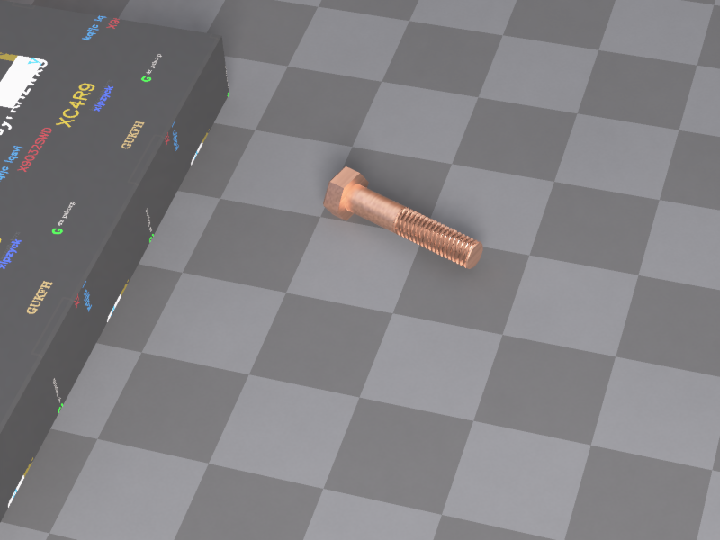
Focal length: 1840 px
Calculate the distance from the bolt near 398,219 to the spot at 357,198.
Answer:
13 mm
Depth to the bolt near 398,219, please.
Answer:
491 mm
I want to know how far the spot at 39,287 is from the camera.
Answer:
459 mm
Tell me the distance between the spot at 630,418 and the spot at 39,287.
Answer:
150 mm
Say how far the spot at 232,274 is from the spot at 348,465.
Answer:
72 mm
From the camera, how far is the spot at 357,198?
Answer:
496 mm
How far is the spot at 145,157 located from the spot at 353,303?
Answer:
68 mm
Checking: how far is the spot at 630,418 from my camera right now?
Answer:
451 mm
